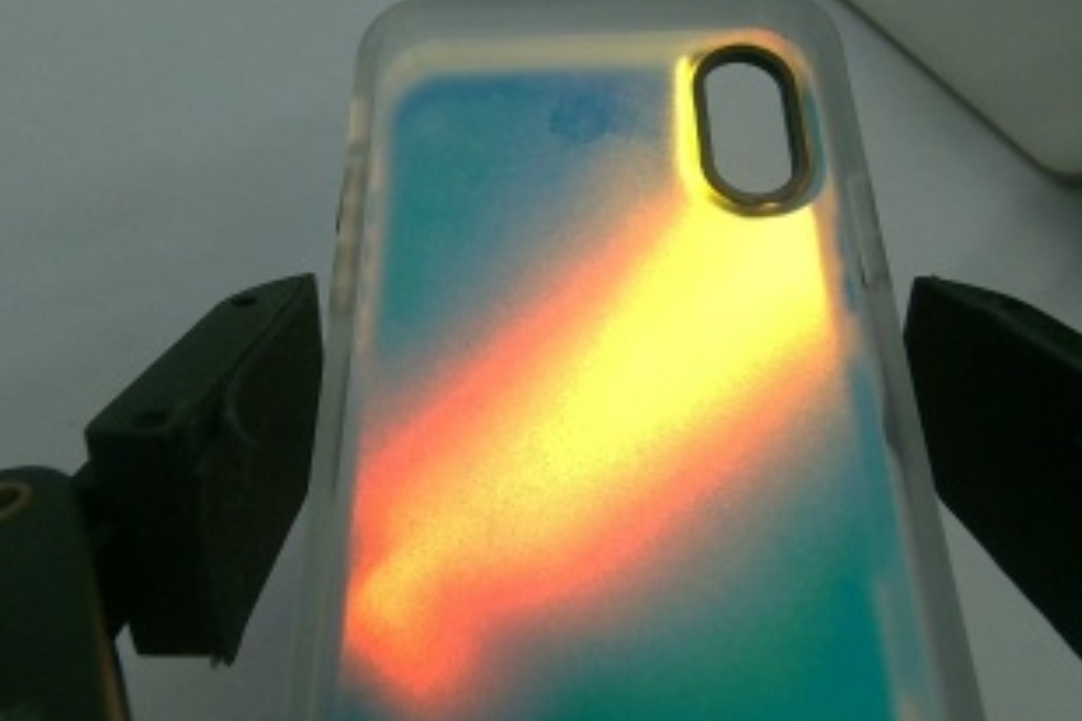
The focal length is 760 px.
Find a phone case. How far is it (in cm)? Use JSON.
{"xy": [621, 547], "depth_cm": 7.6}
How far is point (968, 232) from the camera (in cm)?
26.6
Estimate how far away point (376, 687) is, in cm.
7.1
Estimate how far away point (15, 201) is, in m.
0.16
